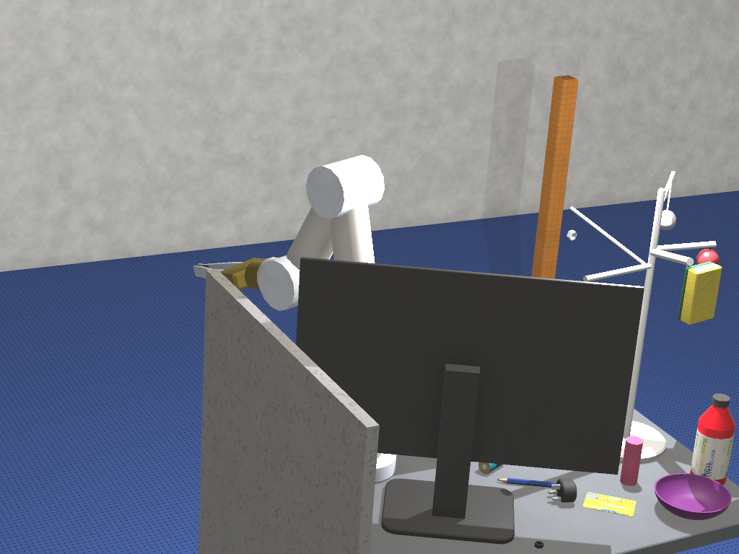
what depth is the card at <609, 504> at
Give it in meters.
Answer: Roughly 2.8 m.
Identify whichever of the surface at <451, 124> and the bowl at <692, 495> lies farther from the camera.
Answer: The surface at <451, 124>.
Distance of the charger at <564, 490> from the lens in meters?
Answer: Roughly 2.7 m.
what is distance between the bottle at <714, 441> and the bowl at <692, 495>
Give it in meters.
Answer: Roughly 0.1 m.
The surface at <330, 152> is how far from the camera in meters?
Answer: Roughly 5.7 m.
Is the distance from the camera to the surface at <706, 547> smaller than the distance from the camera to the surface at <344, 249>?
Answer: No.
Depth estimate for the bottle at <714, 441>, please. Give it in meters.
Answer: Roughly 2.8 m.
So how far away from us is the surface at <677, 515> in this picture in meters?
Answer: Roughly 2.7 m.
